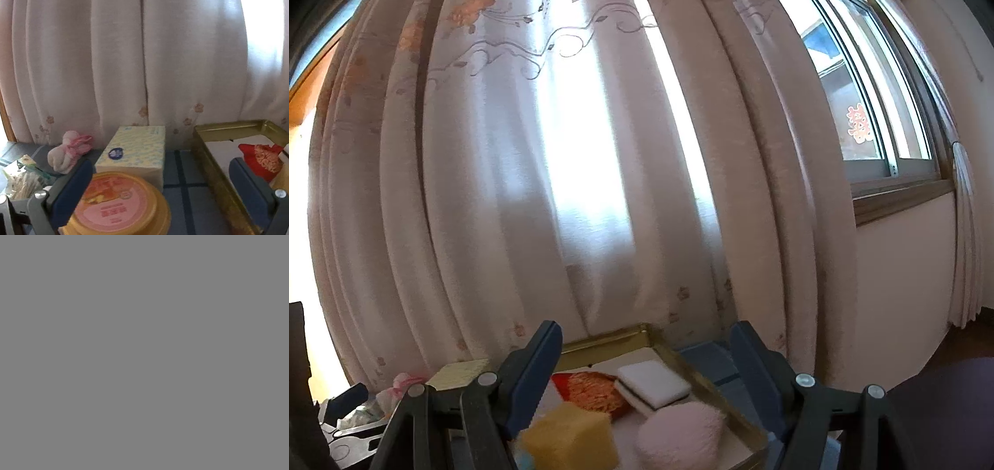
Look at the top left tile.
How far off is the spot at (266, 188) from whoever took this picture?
6.3 centimeters

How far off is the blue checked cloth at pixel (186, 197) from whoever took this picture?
20.8 centimeters

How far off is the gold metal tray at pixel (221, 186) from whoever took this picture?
17.5 centimeters

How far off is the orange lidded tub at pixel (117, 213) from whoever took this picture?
13.5 centimeters

